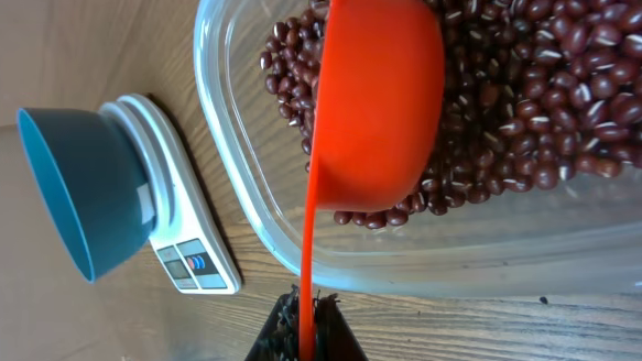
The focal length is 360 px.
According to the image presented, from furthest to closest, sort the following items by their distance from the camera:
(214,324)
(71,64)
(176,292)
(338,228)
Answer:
(71,64) → (176,292) → (214,324) → (338,228)

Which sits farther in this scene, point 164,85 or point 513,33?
point 164,85

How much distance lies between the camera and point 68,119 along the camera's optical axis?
287 millimetres

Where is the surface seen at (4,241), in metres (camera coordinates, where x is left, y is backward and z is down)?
(0.774, -0.854, 0.150)

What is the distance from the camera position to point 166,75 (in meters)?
0.321

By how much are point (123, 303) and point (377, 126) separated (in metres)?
0.869

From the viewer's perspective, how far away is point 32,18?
52.3 centimetres

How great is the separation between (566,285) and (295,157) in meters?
0.156

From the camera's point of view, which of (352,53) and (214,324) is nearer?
(352,53)

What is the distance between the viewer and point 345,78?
0.090 metres

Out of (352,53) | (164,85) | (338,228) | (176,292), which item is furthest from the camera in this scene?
(176,292)

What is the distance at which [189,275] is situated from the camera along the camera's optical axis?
383 mm

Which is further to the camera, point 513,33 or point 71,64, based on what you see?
point 71,64

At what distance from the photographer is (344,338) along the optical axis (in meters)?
0.069

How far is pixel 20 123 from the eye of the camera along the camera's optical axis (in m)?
0.320

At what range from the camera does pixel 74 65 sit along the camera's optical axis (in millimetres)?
515

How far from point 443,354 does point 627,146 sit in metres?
0.149

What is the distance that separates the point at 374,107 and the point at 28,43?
72.5 cm

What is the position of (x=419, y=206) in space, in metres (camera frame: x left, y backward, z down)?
(-0.035, -0.129, 0.009)

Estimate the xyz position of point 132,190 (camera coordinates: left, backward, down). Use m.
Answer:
(0.160, -0.299, 0.009)

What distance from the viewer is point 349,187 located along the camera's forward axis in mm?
96

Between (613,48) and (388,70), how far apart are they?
0.058 m

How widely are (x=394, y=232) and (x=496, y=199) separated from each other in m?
0.058
